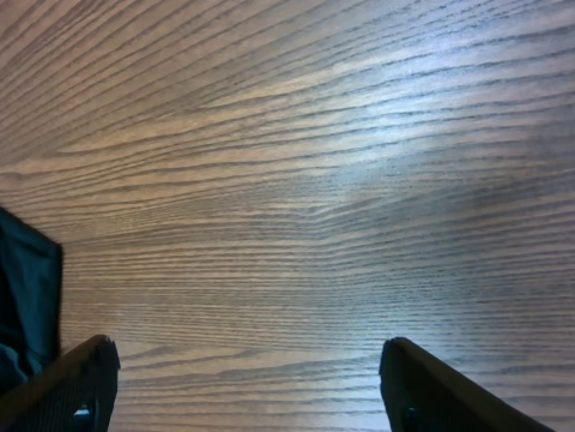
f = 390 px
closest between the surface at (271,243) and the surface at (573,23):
surface at (573,23)
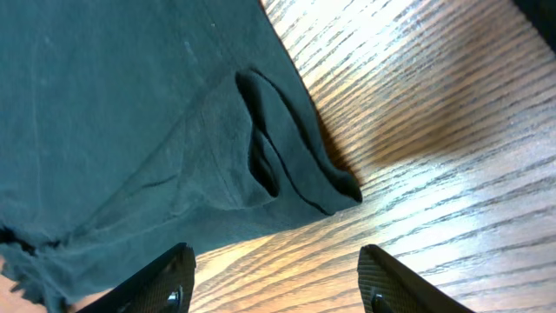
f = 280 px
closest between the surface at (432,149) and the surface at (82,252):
surface at (432,149)
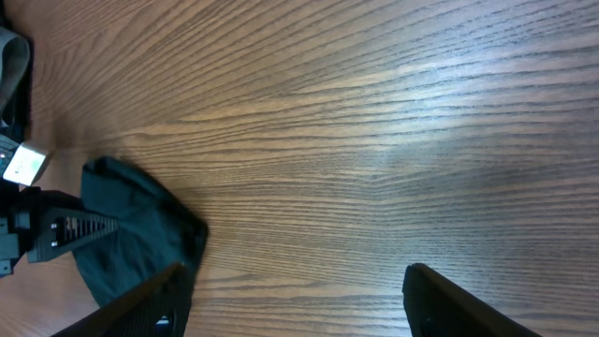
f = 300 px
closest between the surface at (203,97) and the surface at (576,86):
surface at (576,86)
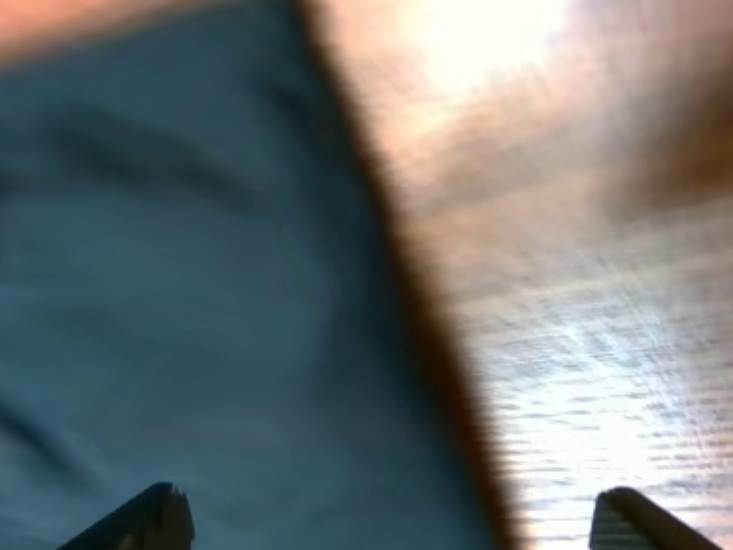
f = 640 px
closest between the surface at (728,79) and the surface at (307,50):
surface at (728,79)
